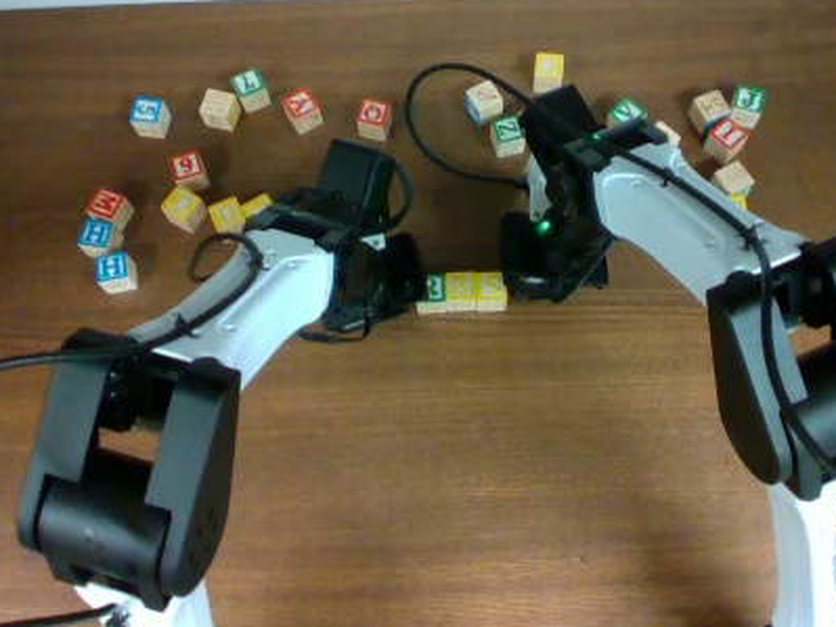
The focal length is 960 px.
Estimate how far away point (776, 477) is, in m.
0.547
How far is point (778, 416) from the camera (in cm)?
53.0
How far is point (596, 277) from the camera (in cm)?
87.6
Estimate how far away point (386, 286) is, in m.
0.827
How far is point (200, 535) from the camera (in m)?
0.498
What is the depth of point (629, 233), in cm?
68.4
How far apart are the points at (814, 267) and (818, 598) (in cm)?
22.5
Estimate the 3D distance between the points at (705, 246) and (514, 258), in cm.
29.0
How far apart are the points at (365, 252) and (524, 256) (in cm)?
19.3
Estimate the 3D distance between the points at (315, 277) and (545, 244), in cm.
26.2
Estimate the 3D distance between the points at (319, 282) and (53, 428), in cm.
20.9
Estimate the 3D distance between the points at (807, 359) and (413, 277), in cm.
37.8
